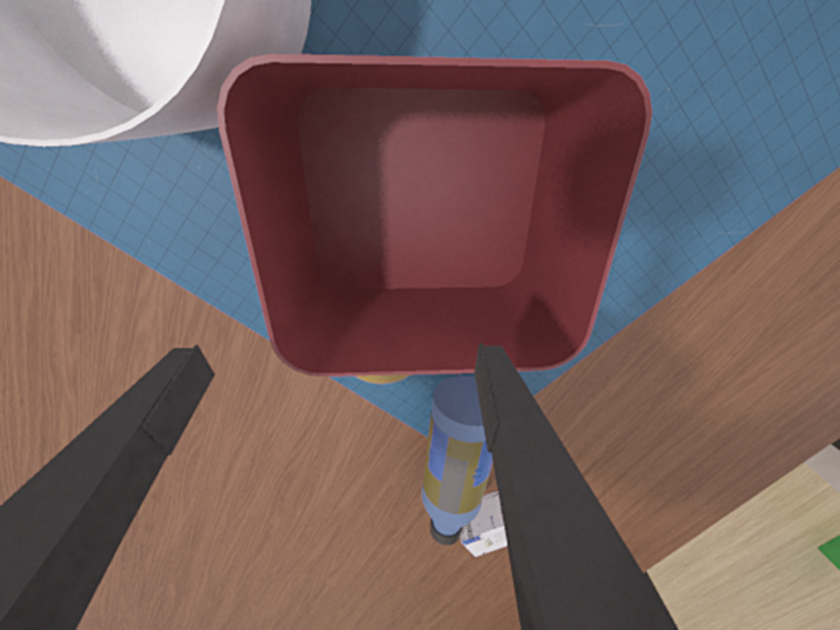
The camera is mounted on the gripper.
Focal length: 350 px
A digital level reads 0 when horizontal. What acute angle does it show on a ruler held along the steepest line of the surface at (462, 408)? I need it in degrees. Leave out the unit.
90
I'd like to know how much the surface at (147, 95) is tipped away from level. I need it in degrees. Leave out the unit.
0
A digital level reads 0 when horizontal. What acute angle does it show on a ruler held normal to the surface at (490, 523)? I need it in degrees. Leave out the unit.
1
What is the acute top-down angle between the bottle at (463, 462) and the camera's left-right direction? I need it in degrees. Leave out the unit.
86
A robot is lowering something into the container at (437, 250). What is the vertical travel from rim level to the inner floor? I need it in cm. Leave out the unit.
8.8
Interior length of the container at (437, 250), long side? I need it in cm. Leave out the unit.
13.2
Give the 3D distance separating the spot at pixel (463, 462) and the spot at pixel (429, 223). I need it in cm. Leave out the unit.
16.4
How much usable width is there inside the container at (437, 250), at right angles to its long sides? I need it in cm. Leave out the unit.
11.1
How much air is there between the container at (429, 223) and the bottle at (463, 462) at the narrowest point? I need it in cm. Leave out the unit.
7.3
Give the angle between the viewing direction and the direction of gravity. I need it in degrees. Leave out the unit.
29
